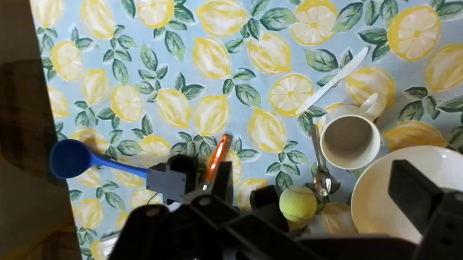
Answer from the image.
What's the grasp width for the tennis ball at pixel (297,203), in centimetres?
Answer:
6.5
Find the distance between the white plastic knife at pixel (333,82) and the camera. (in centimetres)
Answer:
49.2
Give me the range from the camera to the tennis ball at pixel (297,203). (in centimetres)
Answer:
49.8
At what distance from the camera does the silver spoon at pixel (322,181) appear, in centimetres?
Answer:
52.3
